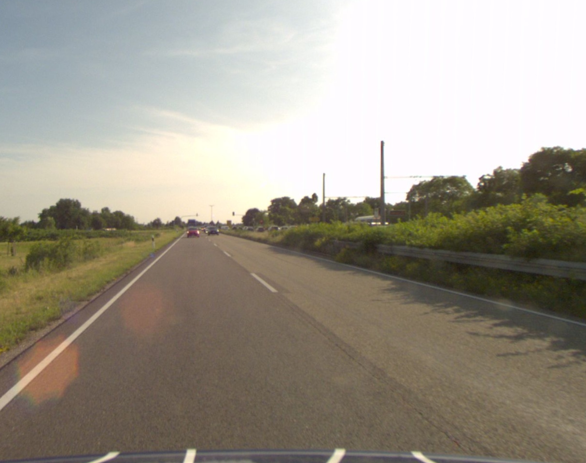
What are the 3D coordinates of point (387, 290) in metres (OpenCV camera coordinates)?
(2.05, 1.41, 11.22)

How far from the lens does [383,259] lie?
597 inches

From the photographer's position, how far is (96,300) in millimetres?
9887

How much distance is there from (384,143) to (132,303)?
157 feet

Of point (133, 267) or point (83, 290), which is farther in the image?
point (133, 267)

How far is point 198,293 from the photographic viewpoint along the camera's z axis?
10664mm

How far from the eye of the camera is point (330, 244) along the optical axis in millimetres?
21265

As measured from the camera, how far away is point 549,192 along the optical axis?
45731 millimetres

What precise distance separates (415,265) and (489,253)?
332 centimetres

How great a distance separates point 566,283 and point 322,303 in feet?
13.4

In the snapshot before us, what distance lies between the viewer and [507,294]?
31.6ft

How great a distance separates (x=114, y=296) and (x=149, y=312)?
2.55 m

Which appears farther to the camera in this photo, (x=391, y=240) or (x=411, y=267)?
(x=391, y=240)

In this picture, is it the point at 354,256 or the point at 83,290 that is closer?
the point at 83,290

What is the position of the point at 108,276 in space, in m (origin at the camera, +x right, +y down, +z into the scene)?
(-6.36, 1.56, 13.97)

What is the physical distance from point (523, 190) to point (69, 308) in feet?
161

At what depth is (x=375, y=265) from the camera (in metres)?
15.7

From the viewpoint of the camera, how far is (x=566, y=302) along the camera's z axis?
28.4ft

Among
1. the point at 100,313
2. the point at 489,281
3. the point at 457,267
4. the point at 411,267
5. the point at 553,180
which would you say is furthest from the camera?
the point at 553,180

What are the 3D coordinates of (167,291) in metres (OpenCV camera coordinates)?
(-3.30, 1.56, 10.86)

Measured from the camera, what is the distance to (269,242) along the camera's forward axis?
113 feet

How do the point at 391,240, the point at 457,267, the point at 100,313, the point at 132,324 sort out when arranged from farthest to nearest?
1. the point at 391,240
2. the point at 457,267
3. the point at 100,313
4. the point at 132,324

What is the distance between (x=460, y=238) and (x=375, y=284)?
2.35m
